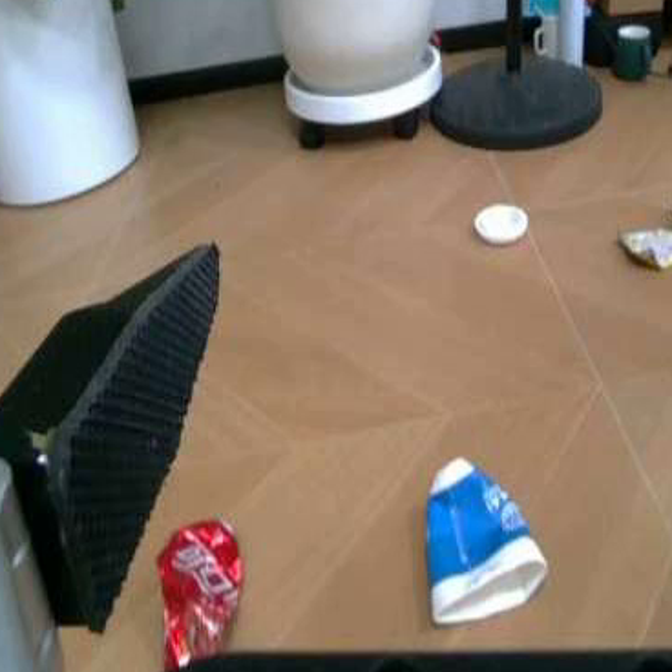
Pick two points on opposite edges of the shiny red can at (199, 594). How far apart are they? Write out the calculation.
True size ≈ 7.3 cm
Edge pixels: (163, 597), (240, 592)
Size in the image = √((240 − 163)² + (597 − 592)²) = 77 px
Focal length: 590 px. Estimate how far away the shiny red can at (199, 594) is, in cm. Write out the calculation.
Distance from the camera = focal length × true size ÷ size in the image = 590 × 7.3 ÷ 77 = 55.9 cm
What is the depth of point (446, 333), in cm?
88.7
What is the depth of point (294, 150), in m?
1.428
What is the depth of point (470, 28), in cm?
183.0
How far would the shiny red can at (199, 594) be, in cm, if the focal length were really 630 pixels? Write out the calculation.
Distance from the camera = focal length × true size ÷ size in the image = 630 × 7.3 ÷ 77 = 59.7 cm
